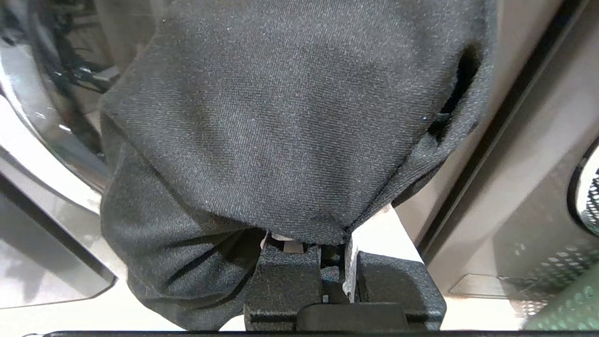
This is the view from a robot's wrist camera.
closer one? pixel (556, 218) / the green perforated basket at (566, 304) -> Going with pixel (556, 218).
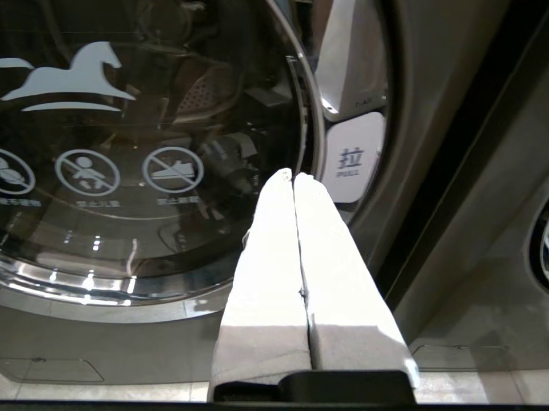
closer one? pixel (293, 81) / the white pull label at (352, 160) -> Going with pixel (293, 81).
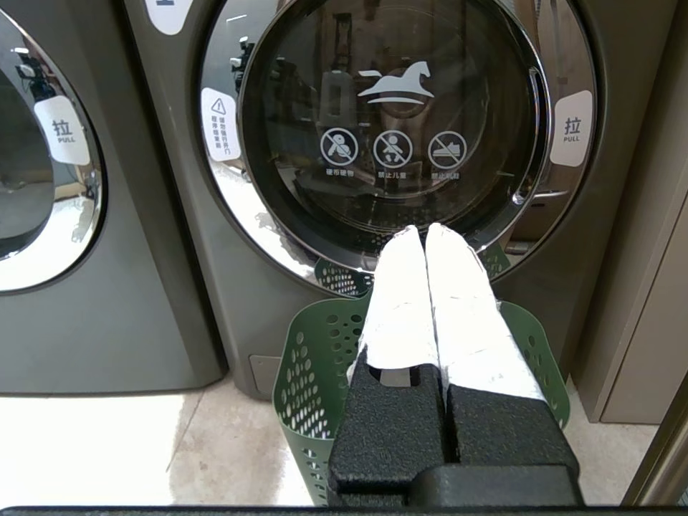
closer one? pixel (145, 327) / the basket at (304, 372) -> Going with the basket at (304, 372).
